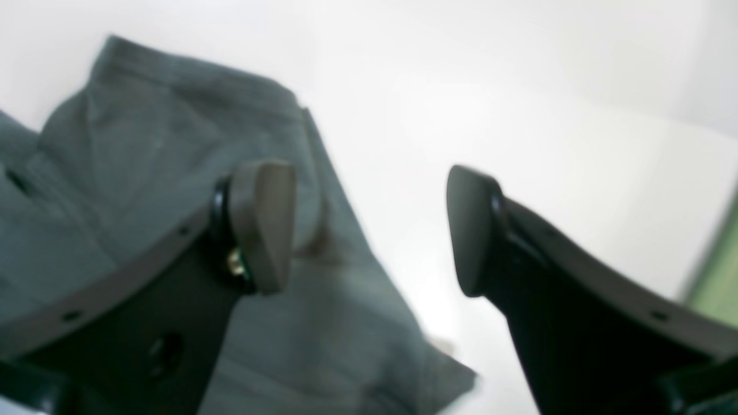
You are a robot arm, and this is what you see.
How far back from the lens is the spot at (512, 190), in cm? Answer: 24.9
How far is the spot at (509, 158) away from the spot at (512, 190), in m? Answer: 0.025
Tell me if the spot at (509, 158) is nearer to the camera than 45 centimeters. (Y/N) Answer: Y
